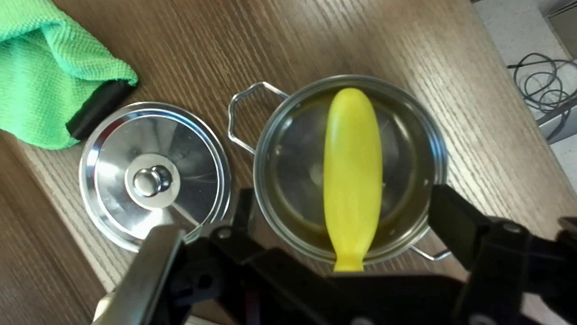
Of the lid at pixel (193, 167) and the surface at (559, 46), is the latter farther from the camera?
yes

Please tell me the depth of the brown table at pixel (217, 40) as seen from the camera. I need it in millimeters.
around 208 millimeters

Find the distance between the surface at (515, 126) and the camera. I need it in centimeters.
around 20.0 centimeters

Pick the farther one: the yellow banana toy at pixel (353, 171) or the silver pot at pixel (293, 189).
the silver pot

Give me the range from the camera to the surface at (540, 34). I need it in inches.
around 35.0 inches

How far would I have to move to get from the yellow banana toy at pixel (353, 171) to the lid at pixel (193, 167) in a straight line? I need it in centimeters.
around 10.5 centimeters

